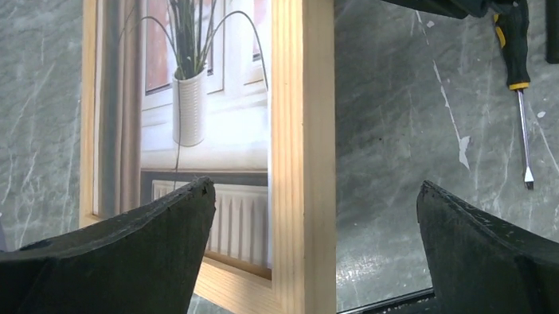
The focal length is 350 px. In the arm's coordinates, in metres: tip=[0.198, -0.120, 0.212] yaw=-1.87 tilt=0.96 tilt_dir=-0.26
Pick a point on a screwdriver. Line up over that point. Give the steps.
Screwdriver: at (513, 21)
Where the gripper would land: (316, 184)
Gap right in the picture ≈ 0.167 m
Gap up in the picture ≈ 0.148 m
Picture right, in the arm's axes = (cos(yaw), sin(yaw)) = (cos(-1.87), sin(-1.87)) = (-0.295, -0.956)
Picture up, in the arm's axes = (-sin(yaw), cos(yaw)) = (0.956, -0.295)
Move = gap right × picture right + gap up × picture up = 0.167 × (-0.295, -0.956) + 0.148 × (0.956, -0.295) = (0.092, -0.203) m
Target = tip + move = (0.198, -0.120) + (0.092, -0.203) = (0.290, -0.323) m
Distance to move = √(0.092² + (-0.203)²) = 0.223 m
Lined up to begin with (within 0.02 m)? 0.223 ≥ 0.02, so no
